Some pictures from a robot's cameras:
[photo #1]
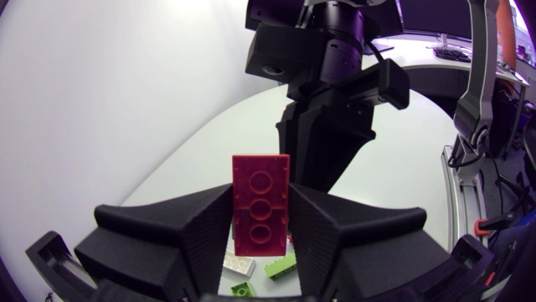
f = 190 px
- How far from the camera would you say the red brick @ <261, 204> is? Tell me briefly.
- 0.106 meters or so.
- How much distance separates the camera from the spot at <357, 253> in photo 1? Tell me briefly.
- Roughly 0.034 meters.
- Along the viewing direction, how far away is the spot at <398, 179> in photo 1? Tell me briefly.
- Depth: 0.308 meters.
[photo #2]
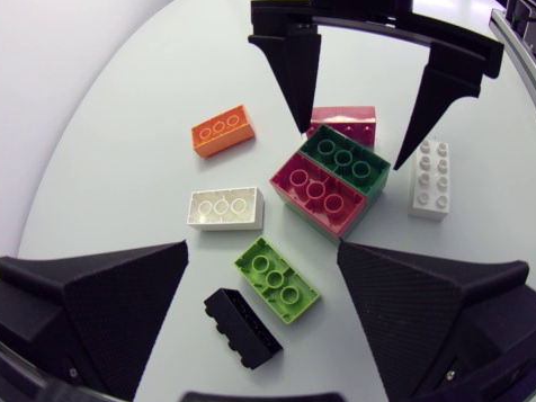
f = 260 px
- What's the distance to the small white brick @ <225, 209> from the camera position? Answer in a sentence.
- The camera is 0.214 meters from the small white brick @ <225, 209>.
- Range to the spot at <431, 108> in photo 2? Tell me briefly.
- Looks like 0.105 meters.
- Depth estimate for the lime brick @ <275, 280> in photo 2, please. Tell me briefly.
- Roughly 0.183 meters.
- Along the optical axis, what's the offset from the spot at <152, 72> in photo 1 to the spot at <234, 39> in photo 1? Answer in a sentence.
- It's 0.334 meters farther away.
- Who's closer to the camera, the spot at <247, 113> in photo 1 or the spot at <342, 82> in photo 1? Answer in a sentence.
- The spot at <342, 82> in photo 1 sits closer.
